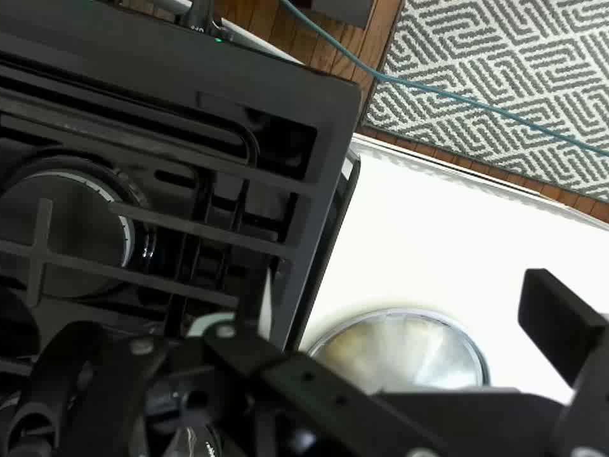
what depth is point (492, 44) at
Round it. 110 cm, roughly.
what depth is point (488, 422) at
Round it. 9 cm, roughly.
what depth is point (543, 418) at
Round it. 9 cm, roughly.
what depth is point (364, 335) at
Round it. 43 cm, roughly.
